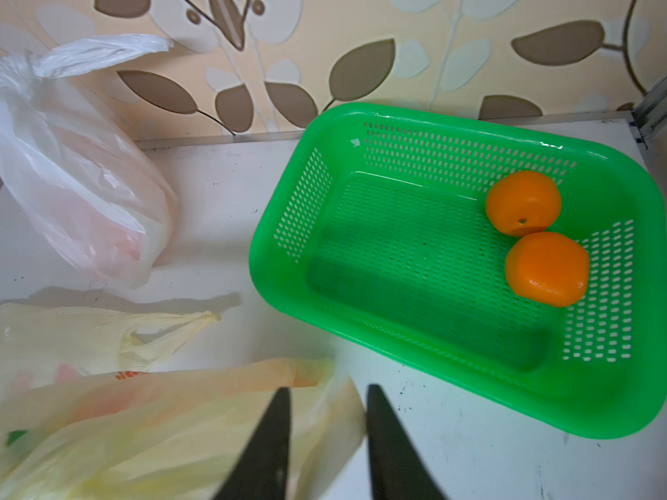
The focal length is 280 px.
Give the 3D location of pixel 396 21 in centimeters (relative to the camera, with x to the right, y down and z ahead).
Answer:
(7.9, -27.0, 35.2)

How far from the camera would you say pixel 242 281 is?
0.40 m

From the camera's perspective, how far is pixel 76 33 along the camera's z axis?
1.247ft

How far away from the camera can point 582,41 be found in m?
0.36

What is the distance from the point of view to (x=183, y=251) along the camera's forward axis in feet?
1.43

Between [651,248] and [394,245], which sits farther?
[394,245]

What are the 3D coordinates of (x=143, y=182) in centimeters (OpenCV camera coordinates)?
(-26.4, -8.8, 38.0)

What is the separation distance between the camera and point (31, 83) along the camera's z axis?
0.984ft

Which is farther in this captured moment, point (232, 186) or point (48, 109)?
point (232, 186)

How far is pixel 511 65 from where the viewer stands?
0.40 meters

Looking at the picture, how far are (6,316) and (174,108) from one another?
1.312 ft

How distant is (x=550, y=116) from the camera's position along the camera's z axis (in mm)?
455

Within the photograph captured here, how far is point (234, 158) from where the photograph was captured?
1.622 ft

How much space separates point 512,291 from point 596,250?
0.299 feet

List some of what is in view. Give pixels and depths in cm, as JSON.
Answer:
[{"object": "green basket", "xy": [460, 130], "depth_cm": 33.5}]

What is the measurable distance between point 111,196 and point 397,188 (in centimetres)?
38.1

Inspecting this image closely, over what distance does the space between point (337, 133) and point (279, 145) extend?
147mm
